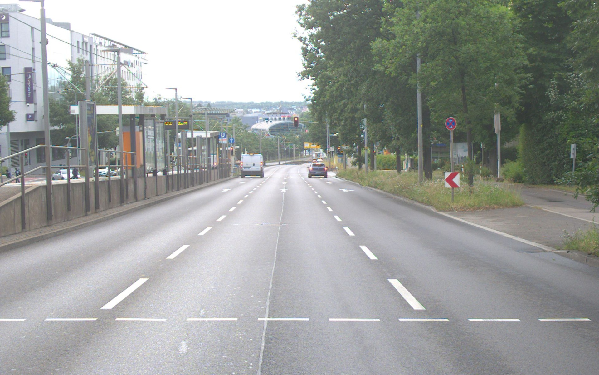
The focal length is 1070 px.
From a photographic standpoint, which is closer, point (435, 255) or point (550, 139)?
point (435, 255)

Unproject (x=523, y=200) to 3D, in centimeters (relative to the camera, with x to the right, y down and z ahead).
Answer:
(759, 57, 3587)

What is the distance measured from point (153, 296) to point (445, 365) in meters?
5.03

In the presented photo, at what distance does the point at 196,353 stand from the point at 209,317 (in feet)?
7.07

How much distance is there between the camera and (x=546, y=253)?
18.9 meters

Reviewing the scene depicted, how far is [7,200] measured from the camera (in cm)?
2155

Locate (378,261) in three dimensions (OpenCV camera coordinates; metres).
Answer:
(1.30, 1.24, 17.11)

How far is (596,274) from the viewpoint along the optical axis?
1521 cm

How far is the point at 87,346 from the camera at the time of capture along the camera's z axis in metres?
9.15

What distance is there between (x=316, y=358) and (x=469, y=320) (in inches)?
105

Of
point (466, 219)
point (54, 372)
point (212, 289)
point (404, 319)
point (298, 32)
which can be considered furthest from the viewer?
point (298, 32)

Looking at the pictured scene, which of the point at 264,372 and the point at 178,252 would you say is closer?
the point at 264,372

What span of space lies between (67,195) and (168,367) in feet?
60.0

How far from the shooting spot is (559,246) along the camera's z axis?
19.7 metres

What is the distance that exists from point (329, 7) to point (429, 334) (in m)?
35.1

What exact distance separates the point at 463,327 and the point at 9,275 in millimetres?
7129

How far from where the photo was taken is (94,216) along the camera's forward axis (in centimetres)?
2863

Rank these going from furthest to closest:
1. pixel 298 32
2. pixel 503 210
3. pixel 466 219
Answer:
pixel 298 32, pixel 503 210, pixel 466 219

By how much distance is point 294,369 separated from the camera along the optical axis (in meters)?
8.14

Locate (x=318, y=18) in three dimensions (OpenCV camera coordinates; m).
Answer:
(0.94, -7.37, 48.26)

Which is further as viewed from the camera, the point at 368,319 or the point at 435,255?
the point at 435,255

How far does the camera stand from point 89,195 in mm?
28393

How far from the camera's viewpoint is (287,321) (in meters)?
10.6
